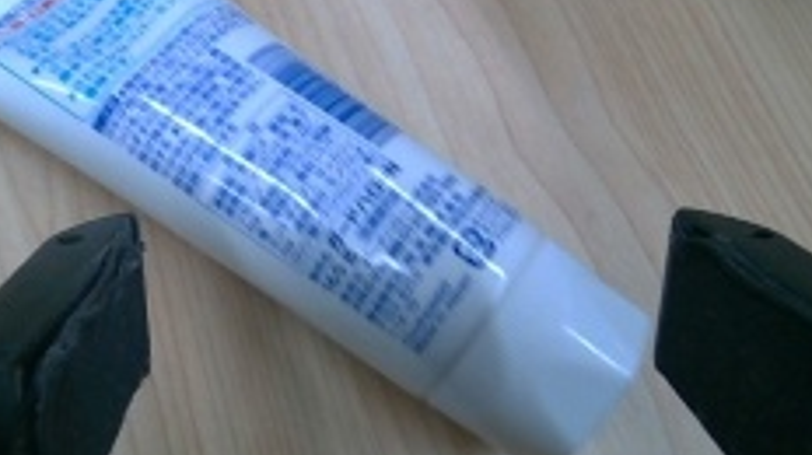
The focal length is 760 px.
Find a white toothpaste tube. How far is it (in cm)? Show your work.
Position in the image: (85, 36)
Opposite edges: (227, 263), (338, 89)
Span in the image = sqrt((338 - 227)^2 + (263 - 89)^2) = 206 px
Physical span ≈ 3.9 cm
Distance from the camera = focal length * physical span / span in the image = 760 * 3.9 / 206 = 14.4 cm
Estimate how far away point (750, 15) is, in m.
0.205
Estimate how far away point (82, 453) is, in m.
0.074
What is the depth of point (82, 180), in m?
0.164
